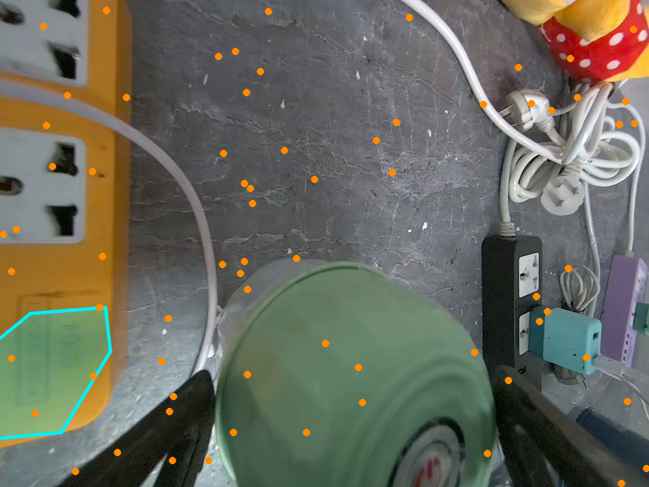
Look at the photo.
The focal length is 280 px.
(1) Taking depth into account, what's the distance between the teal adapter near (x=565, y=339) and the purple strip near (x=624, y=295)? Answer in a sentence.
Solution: From the teal adapter near (x=565, y=339) to the purple strip near (x=624, y=295) it is 29.4 centimetres.
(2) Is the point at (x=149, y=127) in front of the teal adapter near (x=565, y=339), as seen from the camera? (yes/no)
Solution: yes
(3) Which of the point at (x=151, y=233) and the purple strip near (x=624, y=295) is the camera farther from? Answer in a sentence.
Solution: Seen from the camera, of the point at (x=151, y=233) and the purple strip near (x=624, y=295) the further one is the purple strip near (x=624, y=295).
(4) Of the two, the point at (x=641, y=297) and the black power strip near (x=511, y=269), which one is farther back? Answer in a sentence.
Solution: Of the point at (x=641, y=297) and the black power strip near (x=511, y=269), the more remote from the camera is the point at (x=641, y=297).
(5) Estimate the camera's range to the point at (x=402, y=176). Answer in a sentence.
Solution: The point at (x=402, y=176) lies at roughly 20.3 centimetres from the camera.
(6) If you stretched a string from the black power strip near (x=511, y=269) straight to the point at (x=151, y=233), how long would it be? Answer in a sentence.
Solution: The vector from the black power strip near (x=511, y=269) to the point at (x=151, y=233) has a length of 25.9 centimetres.
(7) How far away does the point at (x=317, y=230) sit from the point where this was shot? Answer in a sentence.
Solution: The range from the camera to the point at (x=317, y=230) is 17.7 centimetres.
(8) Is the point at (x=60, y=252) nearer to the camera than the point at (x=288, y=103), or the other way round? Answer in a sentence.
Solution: Comparing the point at (x=288, y=103) and the point at (x=60, y=252), the smaller distance from the camera belongs to the point at (x=60, y=252).
